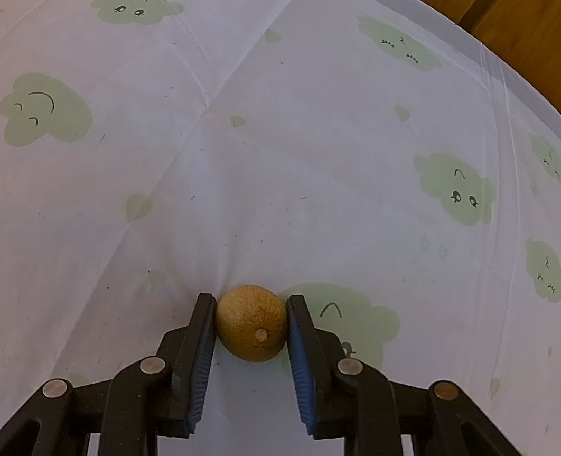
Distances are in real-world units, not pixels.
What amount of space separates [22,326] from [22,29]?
0.619 ft

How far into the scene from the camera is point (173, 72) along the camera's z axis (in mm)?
148

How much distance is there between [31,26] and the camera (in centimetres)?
13.5

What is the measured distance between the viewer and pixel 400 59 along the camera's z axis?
19.6 centimetres

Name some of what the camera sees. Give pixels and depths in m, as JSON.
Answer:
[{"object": "small brown round fruit", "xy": [252, 330], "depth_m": 0.104}]

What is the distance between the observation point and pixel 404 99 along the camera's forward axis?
183 mm

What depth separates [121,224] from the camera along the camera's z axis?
11.9cm

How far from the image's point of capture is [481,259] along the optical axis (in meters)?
0.161

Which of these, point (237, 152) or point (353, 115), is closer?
point (237, 152)

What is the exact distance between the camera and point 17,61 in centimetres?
12.7

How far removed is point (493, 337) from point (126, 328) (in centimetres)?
18.4

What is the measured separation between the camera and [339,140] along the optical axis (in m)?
0.158

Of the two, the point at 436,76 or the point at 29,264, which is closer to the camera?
the point at 29,264

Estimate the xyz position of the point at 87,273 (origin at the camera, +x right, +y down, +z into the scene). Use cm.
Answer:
(-7.4, 1.9, 11.0)

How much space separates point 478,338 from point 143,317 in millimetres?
164

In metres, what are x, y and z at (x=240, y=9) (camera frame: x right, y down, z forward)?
(-0.023, -0.141, 0.175)

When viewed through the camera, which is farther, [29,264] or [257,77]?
[257,77]

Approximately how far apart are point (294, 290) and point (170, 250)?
52mm
